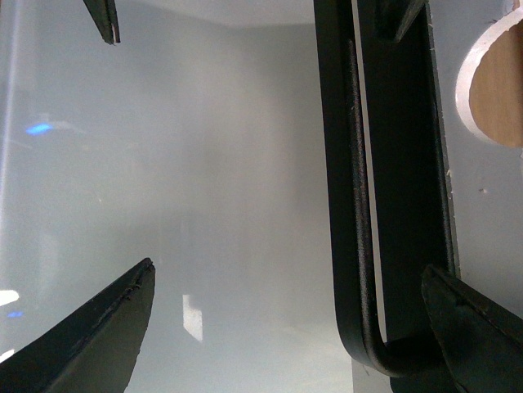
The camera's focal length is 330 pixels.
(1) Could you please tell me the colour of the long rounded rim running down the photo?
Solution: The long rounded rim is black.
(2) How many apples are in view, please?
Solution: There are no apples in view.
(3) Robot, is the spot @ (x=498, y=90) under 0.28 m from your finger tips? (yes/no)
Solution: yes
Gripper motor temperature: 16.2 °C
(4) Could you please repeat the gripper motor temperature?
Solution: The gripper motor temperature is 16.2 °C.
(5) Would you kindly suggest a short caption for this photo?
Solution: Wrist view of a dark-rimmed object on a glossy surface
